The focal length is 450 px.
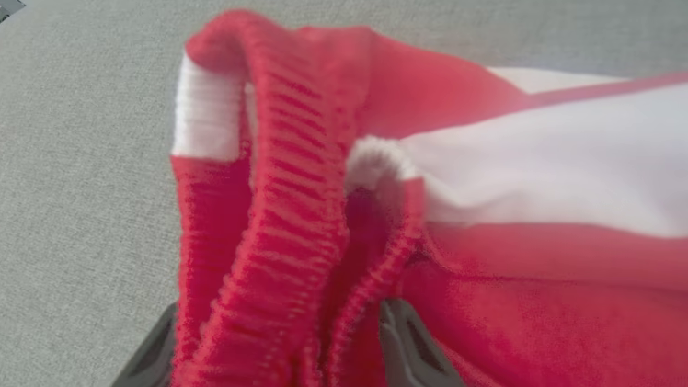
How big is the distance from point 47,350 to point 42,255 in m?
0.058

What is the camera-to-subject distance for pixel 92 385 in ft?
0.575

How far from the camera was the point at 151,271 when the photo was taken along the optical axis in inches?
7.46

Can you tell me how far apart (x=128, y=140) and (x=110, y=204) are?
38mm

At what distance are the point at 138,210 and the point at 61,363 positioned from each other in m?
0.082

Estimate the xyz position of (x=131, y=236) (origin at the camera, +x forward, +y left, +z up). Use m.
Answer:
(0.204, 0.103, -0.020)

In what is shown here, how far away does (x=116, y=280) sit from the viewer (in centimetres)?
19.6

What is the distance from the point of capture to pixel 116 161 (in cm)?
23.3

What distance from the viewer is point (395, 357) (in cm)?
9.0

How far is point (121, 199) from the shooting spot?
0.219m

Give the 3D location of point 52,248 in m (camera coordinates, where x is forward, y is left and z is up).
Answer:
(0.225, 0.160, -0.030)

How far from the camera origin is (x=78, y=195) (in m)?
0.236

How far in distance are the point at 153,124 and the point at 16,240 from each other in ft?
0.383

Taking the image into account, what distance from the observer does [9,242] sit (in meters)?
0.245

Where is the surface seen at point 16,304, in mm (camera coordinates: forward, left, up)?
(220, 181, -61)

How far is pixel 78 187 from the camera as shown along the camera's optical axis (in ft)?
0.784
